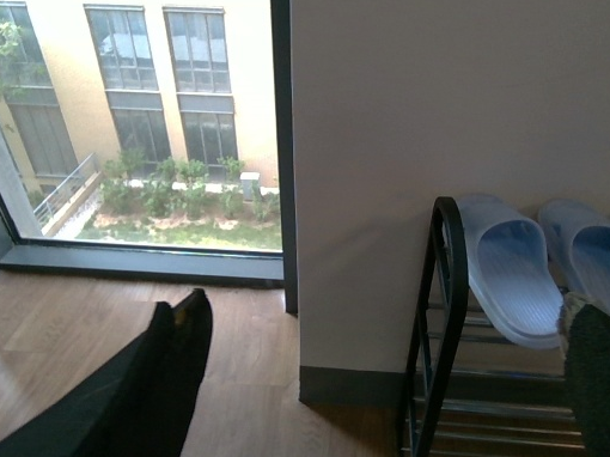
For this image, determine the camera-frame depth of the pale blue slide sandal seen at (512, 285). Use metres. The depth is 0.46 m.
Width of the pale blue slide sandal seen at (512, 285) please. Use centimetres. I'd put it at 8 cm.
